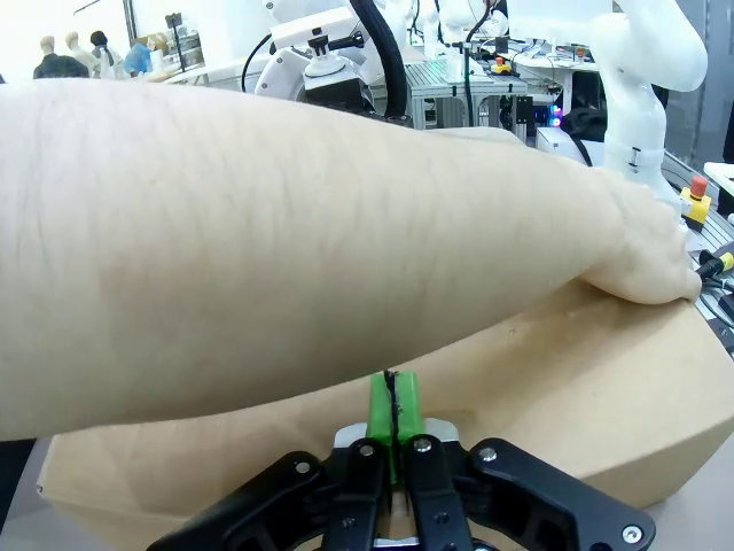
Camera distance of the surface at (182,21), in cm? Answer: 361.4 cm
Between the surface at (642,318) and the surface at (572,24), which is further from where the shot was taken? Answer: the surface at (572,24)
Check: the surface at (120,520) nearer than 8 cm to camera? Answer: no
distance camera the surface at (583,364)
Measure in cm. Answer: 16.5 cm
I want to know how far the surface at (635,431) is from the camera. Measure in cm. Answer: 13.9 cm
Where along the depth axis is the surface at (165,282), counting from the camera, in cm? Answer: 8.0 cm
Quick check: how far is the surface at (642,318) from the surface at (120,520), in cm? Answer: 27.5 cm
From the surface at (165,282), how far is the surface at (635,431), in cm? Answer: 17.7 cm
